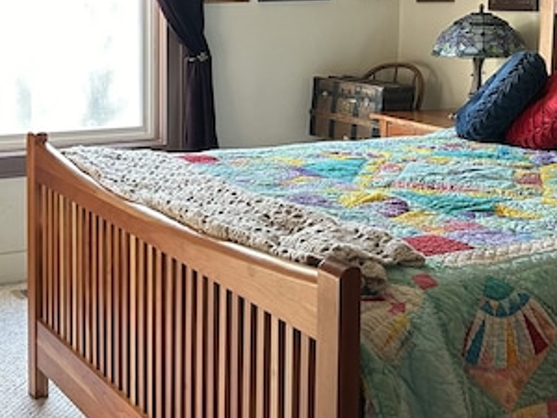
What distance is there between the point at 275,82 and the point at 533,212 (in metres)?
2.51

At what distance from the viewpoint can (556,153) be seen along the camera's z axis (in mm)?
3272

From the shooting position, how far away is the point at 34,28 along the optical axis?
4.18 m

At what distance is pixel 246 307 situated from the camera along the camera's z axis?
1.94 metres

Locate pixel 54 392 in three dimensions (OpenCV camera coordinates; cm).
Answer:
(-71, 58, 321)

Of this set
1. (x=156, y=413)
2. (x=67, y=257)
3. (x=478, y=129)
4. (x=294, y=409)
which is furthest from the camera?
(x=478, y=129)

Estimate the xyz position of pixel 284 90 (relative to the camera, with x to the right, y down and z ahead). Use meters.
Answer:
(0.03, -0.58, 4.82)

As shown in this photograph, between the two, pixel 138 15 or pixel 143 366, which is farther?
pixel 138 15

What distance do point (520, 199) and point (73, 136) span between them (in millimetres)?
2327

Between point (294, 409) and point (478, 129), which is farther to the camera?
point (478, 129)

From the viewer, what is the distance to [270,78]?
477 cm

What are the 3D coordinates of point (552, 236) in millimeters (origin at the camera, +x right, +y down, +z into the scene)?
(597, 59, 2194)

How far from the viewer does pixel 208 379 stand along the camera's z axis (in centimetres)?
212

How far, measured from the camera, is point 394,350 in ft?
5.74

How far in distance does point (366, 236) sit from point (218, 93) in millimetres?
2719

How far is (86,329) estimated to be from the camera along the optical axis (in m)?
2.78

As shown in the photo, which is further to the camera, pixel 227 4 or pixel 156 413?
pixel 227 4

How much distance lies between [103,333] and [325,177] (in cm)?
76

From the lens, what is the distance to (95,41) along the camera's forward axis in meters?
4.33

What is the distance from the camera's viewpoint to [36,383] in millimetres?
3152

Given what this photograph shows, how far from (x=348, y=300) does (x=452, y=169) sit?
1445 millimetres

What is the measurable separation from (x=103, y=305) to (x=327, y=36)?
2.59 m

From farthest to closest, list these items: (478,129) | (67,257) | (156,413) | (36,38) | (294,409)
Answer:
(36,38), (478,129), (67,257), (156,413), (294,409)
